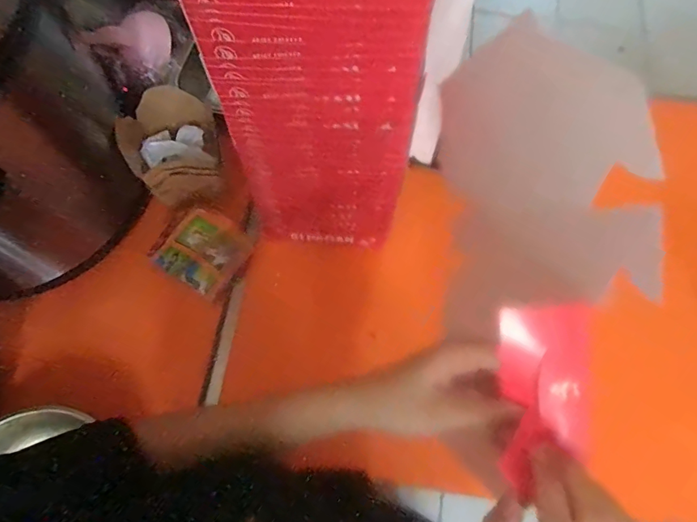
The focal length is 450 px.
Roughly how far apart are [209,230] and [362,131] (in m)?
0.313

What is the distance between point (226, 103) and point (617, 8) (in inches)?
97.58

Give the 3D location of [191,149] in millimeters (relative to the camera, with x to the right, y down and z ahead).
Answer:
(-212, -151, 604)

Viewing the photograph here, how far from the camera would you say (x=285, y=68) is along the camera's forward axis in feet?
1.195

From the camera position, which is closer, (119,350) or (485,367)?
(485,367)

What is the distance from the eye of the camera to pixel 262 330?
0.625 meters

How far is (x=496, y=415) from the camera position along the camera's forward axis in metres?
0.286

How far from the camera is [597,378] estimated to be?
0.815 m

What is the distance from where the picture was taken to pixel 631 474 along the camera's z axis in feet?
2.629

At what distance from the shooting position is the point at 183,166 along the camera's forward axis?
602 mm

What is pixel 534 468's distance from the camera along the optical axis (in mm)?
250

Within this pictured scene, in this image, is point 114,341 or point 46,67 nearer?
point 46,67

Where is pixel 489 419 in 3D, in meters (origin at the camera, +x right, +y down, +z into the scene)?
(0.090, 0.102, 0.286)

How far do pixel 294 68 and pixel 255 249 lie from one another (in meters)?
0.327

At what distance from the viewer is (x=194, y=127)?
63.6 centimetres

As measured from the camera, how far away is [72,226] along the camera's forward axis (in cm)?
59.3

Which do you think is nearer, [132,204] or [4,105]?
[4,105]

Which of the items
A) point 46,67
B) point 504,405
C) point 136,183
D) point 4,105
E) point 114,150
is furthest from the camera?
point 136,183

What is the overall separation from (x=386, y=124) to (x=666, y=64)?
7.325ft

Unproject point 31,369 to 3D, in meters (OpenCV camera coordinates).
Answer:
(-0.424, 0.145, 0.597)

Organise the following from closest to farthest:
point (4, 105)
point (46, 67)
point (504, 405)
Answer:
1. point (504, 405)
2. point (4, 105)
3. point (46, 67)

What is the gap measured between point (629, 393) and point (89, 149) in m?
0.941

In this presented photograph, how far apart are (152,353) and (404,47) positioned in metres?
0.519
